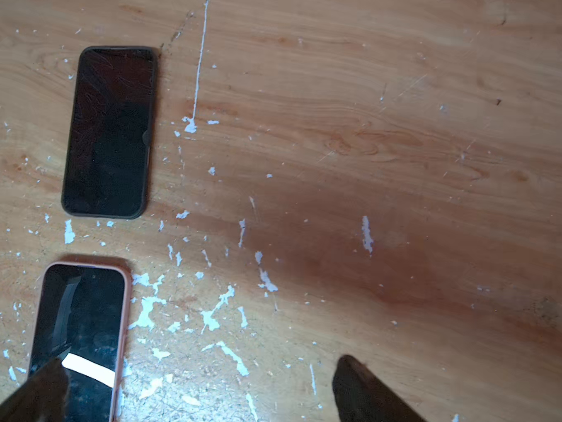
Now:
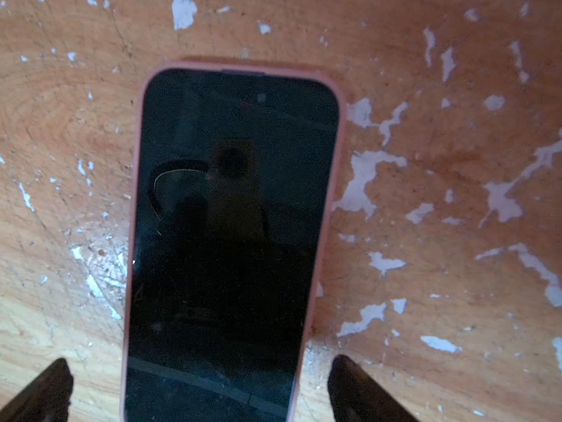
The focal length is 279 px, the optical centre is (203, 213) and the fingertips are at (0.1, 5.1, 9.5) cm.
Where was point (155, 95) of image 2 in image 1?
[49, 275]
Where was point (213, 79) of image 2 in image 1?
[74, 269]
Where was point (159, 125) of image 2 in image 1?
[49, 290]
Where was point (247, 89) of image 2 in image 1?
[88, 273]
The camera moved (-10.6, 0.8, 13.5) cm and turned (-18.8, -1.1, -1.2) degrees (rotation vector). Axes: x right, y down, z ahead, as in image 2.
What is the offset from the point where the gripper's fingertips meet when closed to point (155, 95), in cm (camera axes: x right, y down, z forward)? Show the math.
Same point in image 1: (49, 275)
Lens distortion: small
Without the rotation = (49, 275) rotated by (18.8, 1.1, 1.2) degrees = (58, 179)
Parallax in x = 58 - 155 = -97 px
Pixels from centre = 58 - 203 = -145 px
Depth = (focal length * move right - pixels from centre * move ahead) / parallax = (279 * (-10.6) - (-145) * 13.5) / (-97) = (-2957.4 - (-1957.5)) / (-97) = -999.9 / (-97) = 10.3 cm
Right of the camera ~ -1.8 cm
Down from the camera ~ -4.1 cm
From the fingertips = (right, down, depth) - fingertips = (-1.8, -4.1, 10.3) - (0.1, 5.1, 9.5) = (-1.9, -9.2, 0.8) cm
If I closed now, would that point be between the fingertips? no
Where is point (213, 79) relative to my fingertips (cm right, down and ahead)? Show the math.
Same point in image 1: (74, 269)
Lens distortion: small
Without the rotation = (74, 269) rotated by (18.8, 1.1, 1.2) degrees = (82, 174)
Parallax in x = 82 - 213 = -131 px
Pixels from centre = 82 - 203 = -121 px
Depth = (focal length * move right - pixels from centre * move ahead) / parallax = (279 * (-10.6) - (-121) * 13.5) / (-131) = (-2957.4 - (-1633.5)) / (-131) = -1323.9 / (-131) = 10.1 cm
Right of the camera ~ 0.4 cm
Down from the camera ~ -4.5 cm
From the fingertips = (right, down, depth) - fingertips = (0.4, -4.5, 10.1) - (0.1, 5.1, 9.5) = (0.3, -9.6, 0.6) cm
If I closed now, would that point be between the fingertips? no
